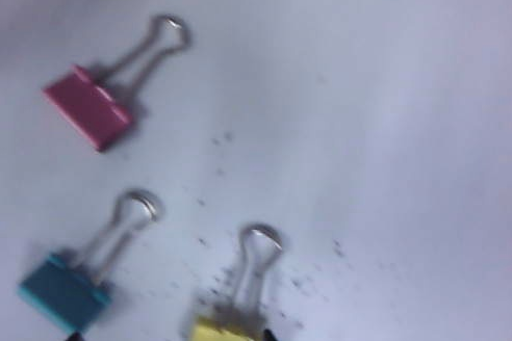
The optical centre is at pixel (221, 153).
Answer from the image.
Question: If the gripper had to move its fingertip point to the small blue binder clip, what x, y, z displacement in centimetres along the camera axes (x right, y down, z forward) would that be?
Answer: (-4.0, 0.8, 5.5)

